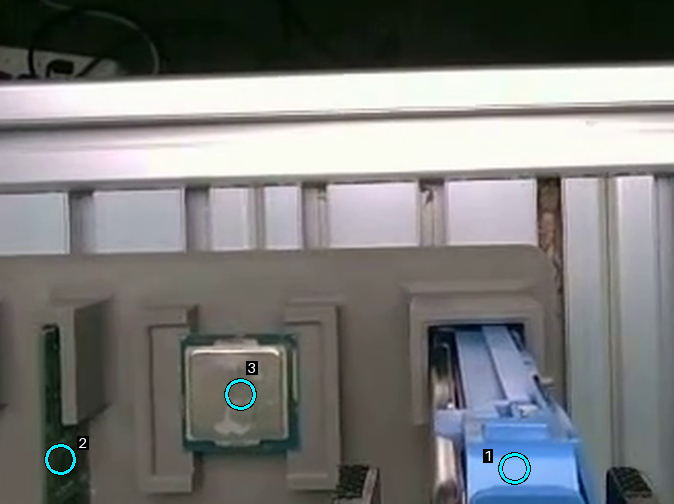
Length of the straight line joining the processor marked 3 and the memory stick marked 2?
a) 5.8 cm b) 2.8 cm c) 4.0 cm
a
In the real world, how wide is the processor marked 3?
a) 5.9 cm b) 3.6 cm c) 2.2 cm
b
